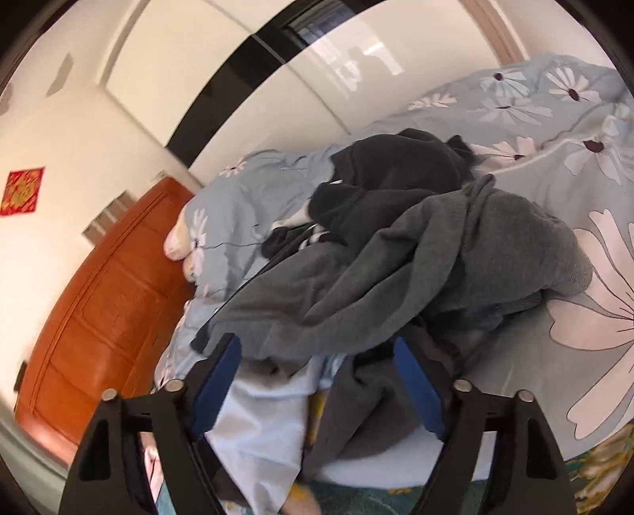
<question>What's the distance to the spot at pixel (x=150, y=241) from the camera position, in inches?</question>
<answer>Roughly 41.8 in.</answer>
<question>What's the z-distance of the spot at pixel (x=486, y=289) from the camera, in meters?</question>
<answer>Roughly 0.121 m.</answer>
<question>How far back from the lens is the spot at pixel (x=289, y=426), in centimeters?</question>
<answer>Roughly 16.8 cm.</answer>
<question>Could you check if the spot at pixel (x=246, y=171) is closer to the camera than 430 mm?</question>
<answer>No.</answer>
